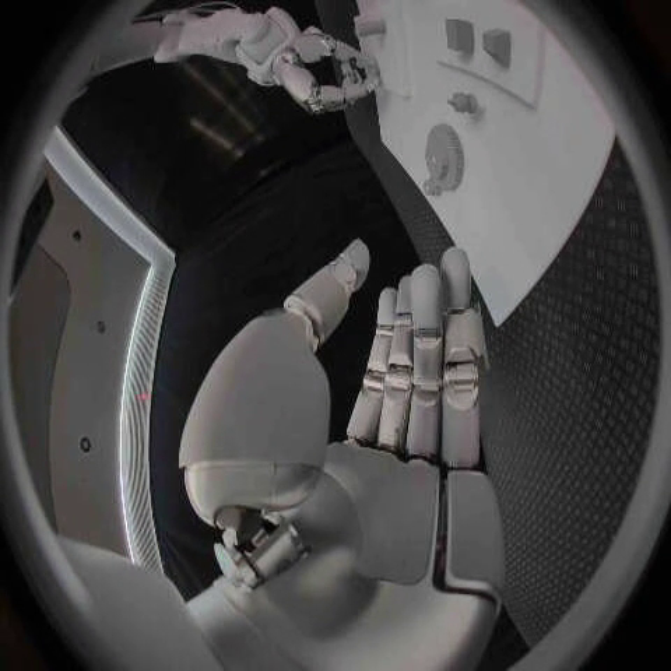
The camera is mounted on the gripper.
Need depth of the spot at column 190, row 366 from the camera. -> 1.15 meters or so.
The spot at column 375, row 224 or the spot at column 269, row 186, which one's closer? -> The spot at column 375, row 224 is nearer the lens.
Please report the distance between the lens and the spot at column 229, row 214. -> The spot at column 229, row 214 sits about 1.71 meters away.
